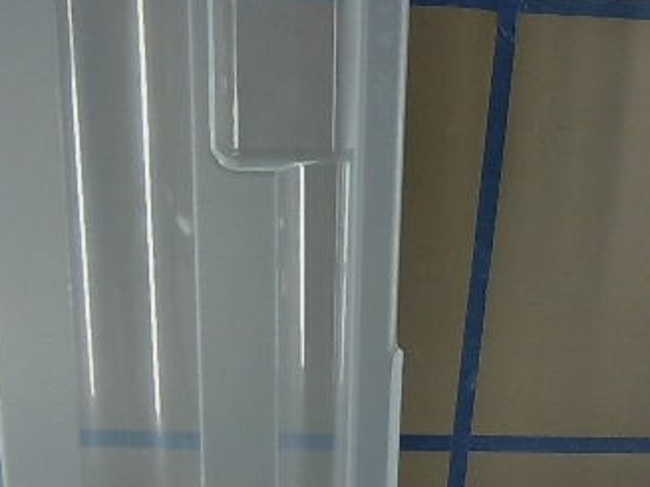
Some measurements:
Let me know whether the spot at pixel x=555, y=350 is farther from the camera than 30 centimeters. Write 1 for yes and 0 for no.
1
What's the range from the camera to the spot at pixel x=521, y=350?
49.4 centimeters.
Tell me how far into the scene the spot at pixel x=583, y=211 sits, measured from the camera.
46.9 centimeters.
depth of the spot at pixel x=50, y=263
46.7 centimeters.
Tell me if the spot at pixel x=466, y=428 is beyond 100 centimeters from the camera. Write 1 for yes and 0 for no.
0
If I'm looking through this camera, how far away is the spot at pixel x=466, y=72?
44.3 centimeters.
